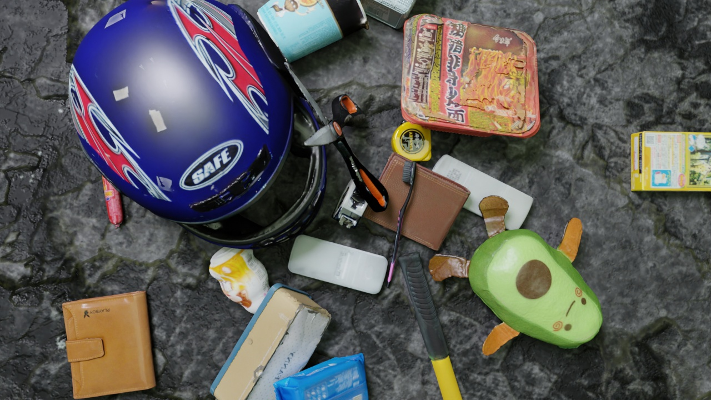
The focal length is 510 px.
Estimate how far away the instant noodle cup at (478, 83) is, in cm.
68.8
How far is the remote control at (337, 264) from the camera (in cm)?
71.5
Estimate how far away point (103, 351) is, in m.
0.671
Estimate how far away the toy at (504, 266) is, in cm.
70.3
